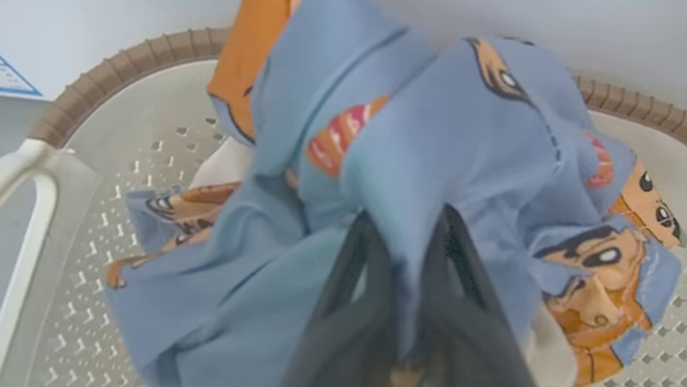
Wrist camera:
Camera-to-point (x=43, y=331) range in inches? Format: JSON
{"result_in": 9.2}
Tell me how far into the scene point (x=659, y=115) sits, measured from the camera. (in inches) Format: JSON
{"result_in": 8.4}
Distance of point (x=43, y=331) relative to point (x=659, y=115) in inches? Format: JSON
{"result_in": 9.7}
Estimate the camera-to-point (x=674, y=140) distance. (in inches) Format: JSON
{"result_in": 8.6}
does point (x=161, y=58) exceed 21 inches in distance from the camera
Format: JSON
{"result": false}
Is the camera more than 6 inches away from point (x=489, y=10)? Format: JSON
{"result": true}
